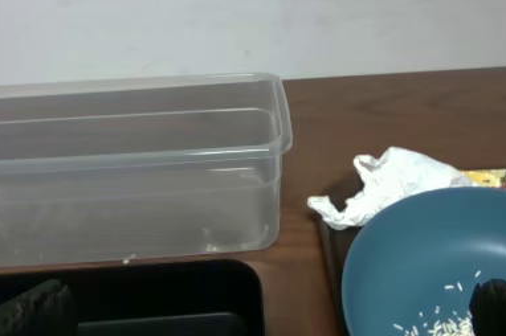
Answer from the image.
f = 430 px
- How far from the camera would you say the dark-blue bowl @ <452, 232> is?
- 31 centimetres
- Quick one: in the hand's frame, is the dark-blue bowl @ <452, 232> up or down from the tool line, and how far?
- 12 centimetres down
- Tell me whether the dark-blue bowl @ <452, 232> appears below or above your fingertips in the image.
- above
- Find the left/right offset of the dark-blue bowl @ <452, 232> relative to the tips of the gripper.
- 13 centimetres to the right
